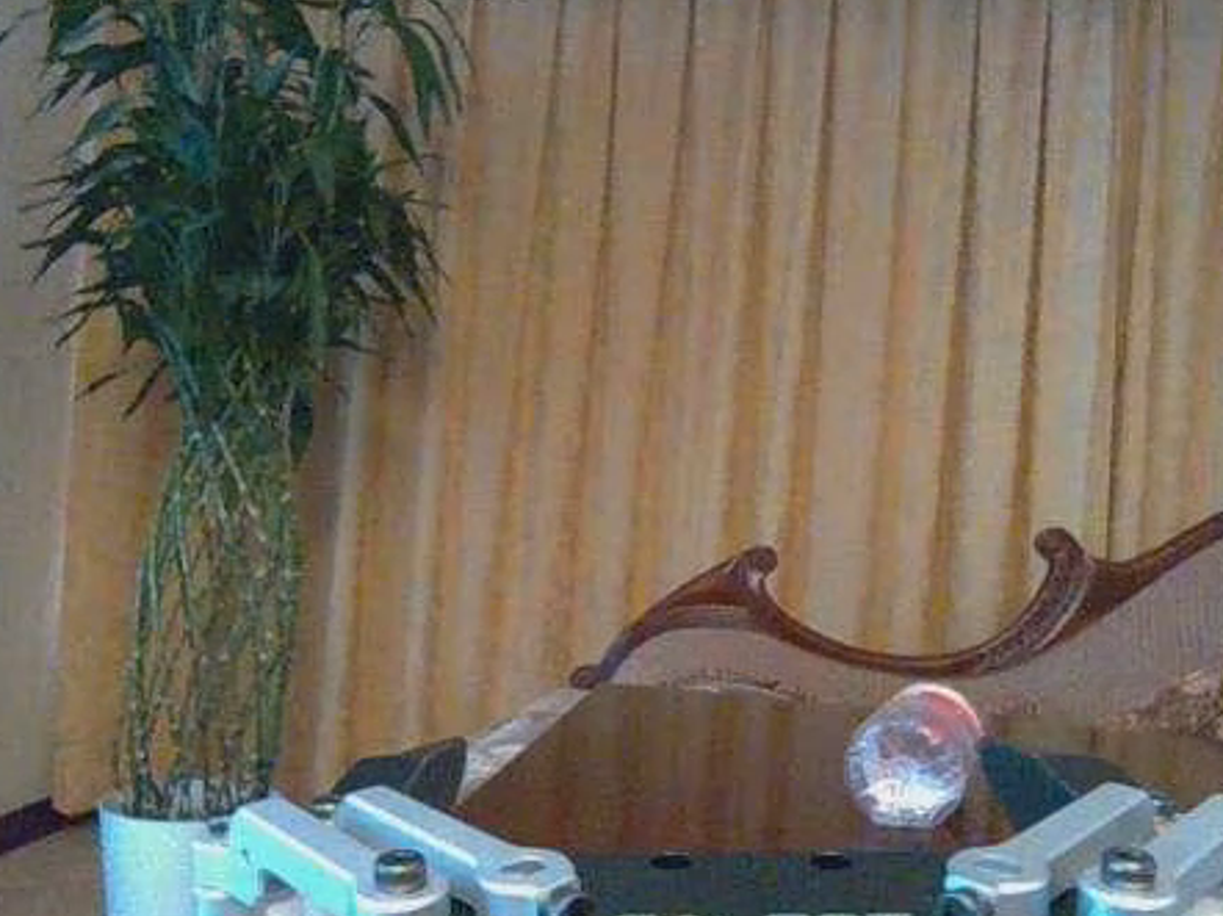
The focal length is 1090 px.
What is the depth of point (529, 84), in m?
2.724
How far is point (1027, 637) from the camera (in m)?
2.070
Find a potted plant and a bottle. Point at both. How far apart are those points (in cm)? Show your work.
Potted plant: at (233, 195), depth ≈ 196.2 cm
Bottle: at (908, 756), depth ≈ 56.5 cm
Offset across the image ≈ 115.0 cm
Depth offset = 196.2 - 56.5 = 139.7 cm
Total distance = sqrt(offset across the image^2 + depth offset^2) = sqrt(115.0^2 + 139.7^2) = 180.9 cm
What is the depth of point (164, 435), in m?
2.758
